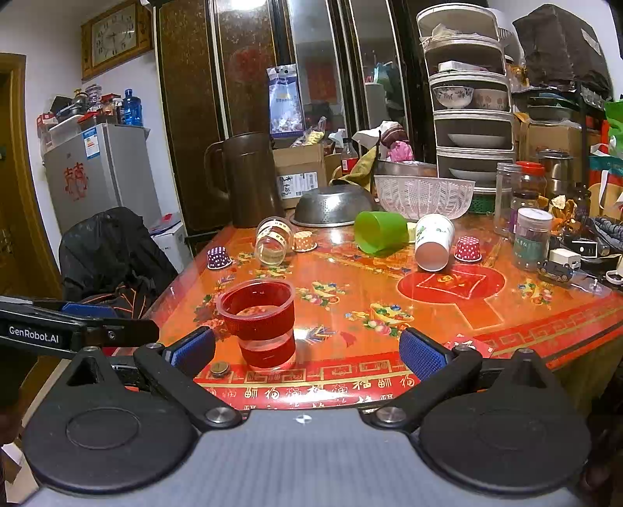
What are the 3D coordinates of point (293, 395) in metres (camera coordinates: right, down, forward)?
(-0.013, 0.121, 0.241)

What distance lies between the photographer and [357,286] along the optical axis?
0.403m

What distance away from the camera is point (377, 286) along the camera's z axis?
0.395 m

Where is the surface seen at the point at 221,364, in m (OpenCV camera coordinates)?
(-0.089, 0.108, 0.278)

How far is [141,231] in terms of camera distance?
1099 mm

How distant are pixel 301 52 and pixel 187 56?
0.557m

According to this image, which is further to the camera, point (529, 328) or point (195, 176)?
point (195, 176)

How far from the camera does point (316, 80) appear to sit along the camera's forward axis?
1.165 metres

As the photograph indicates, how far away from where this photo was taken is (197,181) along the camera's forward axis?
1315 millimetres

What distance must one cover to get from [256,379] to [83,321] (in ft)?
0.593

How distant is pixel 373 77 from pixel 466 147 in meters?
0.798

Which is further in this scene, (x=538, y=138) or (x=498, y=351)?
(x=538, y=138)

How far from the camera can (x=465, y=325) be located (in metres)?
0.284

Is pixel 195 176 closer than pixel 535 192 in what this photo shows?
No

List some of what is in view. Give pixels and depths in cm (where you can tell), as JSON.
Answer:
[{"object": "white paper cup", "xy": [433, 242], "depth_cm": 37.9}, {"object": "green cup", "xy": [380, 232], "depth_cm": 46.6}, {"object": "glass jar", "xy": [273, 242]}]

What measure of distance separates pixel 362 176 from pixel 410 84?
76.0 cm

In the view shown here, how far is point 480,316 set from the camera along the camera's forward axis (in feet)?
0.958

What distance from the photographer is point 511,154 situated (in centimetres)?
55.6
